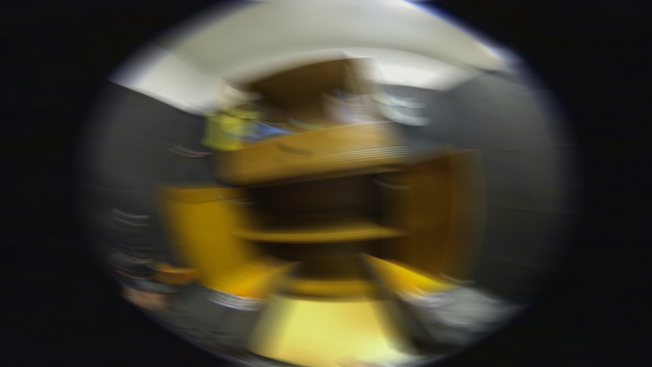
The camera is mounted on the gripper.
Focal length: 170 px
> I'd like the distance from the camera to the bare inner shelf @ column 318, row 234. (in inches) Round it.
21 inches
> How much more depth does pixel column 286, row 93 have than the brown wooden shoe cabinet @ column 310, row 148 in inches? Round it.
11 inches
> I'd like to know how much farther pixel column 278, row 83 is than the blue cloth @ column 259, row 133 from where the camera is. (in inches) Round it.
4 inches
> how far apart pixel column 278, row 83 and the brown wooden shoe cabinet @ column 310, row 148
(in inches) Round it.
21 inches
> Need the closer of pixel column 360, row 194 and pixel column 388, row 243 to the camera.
pixel column 388, row 243
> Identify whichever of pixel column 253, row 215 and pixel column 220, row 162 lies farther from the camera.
pixel column 220, row 162
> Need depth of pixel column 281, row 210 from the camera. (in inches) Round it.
36 inches
